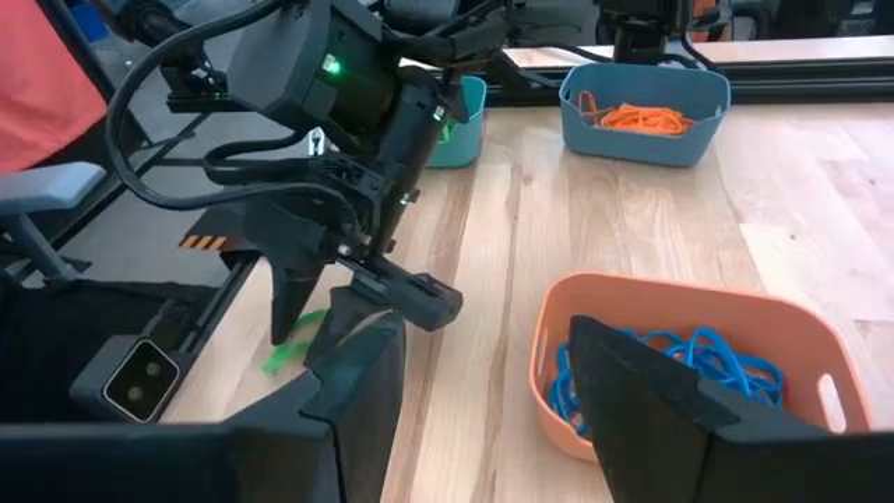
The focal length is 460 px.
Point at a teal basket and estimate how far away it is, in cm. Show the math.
Location: (457, 147)
Edges: (449, 167), (484, 82)
Size in the image = √((484 − 449)² + (167 − 82)²) = 92 px
Real size ≈ 10.1 cm
Distance from the camera = focal length × real size ÷ size in the image = 460 × 10.1 ÷ 92 = 50.5 cm
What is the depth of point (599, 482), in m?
0.253
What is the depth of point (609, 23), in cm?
49.9
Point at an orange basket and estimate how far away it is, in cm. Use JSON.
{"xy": [771, 329], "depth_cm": 26.4}
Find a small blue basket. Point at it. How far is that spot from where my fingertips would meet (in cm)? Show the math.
Where the fingertips would meet: at (492, 331), depth ≈ 10.9 cm
Small blue basket: at (685, 90), depth ≈ 46.8 cm
Ahead = object depth − fingertip depth = 46.8 − 10.9 = 35.9 cm
Right of the fingertips ≈ 23.6 cm
Down from the fingertips ≈ -18.8 cm
Total distance = √(ahead² + right² + down²) = √(35.9² + 23.6² + (-18.8)²) = 46.9 cm
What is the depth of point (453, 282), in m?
0.370
